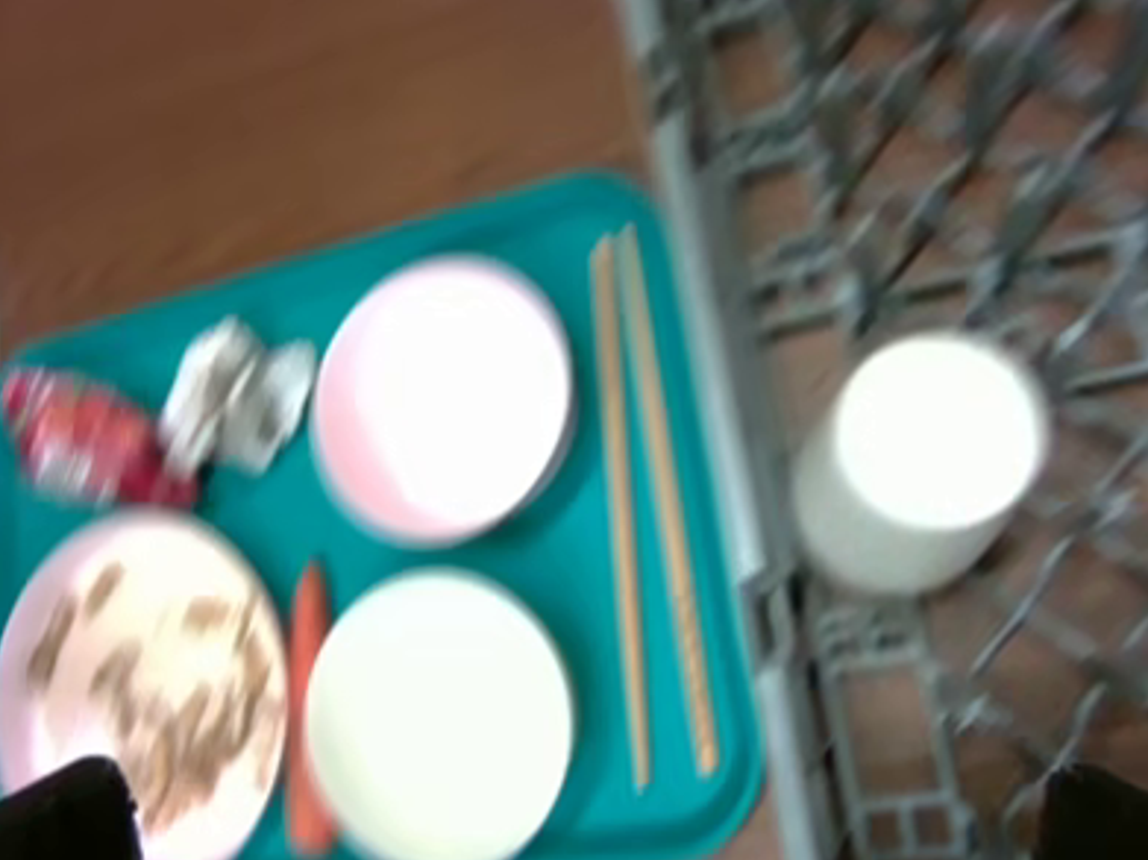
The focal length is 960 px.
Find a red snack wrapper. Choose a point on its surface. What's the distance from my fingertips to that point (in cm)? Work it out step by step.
Where the fingertips would meet: pixel (580, 812), depth: about 9.5 cm
Red snack wrapper: pixel (83, 438), depth: about 50.4 cm
Forward = object depth - fingertip depth = 50.4 - 9.5 = 40.9 cm
Right of the fingertips: about -26.5 cm
Down from the fingertips: about -4.8 cm
Distance = sqrt(forward^2 + right^2 + down^2) = sqrt(40.9^2 + (-26.5)^2 + (-4.8)^2) = 49.0 cm
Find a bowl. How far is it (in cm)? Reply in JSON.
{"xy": [436, 702], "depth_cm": 39.2}
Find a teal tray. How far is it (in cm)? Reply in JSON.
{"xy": [612, 832], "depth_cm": 40.2}
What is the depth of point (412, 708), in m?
0.395
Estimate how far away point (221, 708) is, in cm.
46.3
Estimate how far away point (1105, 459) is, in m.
0.356
